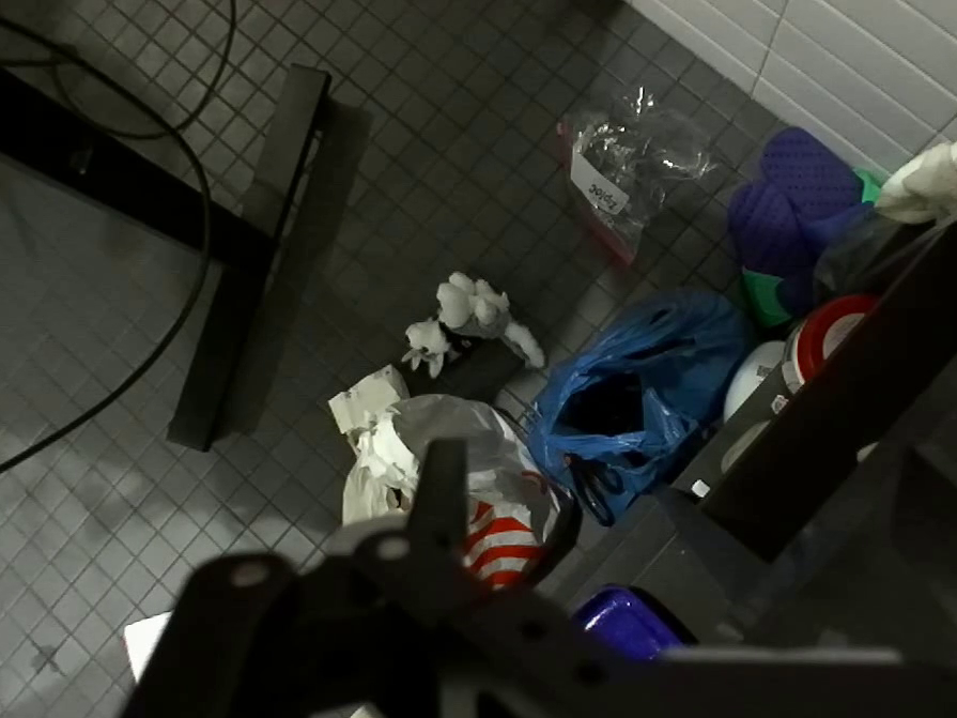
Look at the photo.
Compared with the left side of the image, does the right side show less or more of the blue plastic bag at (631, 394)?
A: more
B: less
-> A
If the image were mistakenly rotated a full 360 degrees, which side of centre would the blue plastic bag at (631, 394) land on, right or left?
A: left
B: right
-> B
